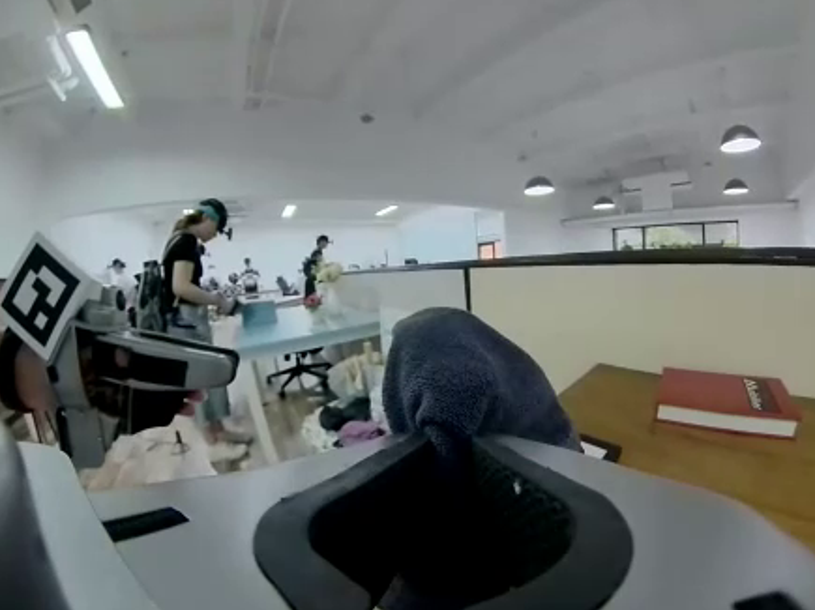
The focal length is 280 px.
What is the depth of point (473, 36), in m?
2.425
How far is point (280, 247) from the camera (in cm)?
478.2
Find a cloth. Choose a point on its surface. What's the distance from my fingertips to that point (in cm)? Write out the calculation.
Where the fingertips would meet: at (432, 426), depth ≈ 10.7 cm
Cloth: at (458, 380), depth ≈ 10.8 cm
Forward = object depth − fingertip depth = 10.8 − 10.7 = 0.1 cm
Right of the fingertips ≈ 1.0 cm
Down from the fingertips ≈ -1.9 cm
Total distance = √(forward² + right² + down²) = √(0.1² + 1.0² + (-1.9)²) = 2.1 cm
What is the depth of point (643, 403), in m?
0.454
